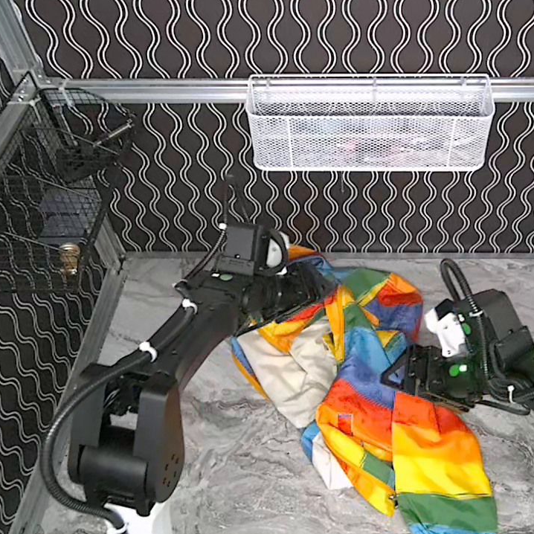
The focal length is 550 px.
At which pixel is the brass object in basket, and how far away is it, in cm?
(70, 251), 82.0 cm
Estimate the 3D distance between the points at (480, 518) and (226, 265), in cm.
54.2
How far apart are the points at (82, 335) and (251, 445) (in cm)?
46.4
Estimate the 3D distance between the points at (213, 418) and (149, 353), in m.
0.459
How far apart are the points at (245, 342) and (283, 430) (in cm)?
18.3
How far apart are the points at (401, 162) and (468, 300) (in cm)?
37.4
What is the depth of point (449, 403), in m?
0.741
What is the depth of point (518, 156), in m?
1.080
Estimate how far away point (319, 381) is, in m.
0.992
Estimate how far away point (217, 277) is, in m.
0.710
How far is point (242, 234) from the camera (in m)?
0.753
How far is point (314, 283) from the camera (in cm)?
84.6
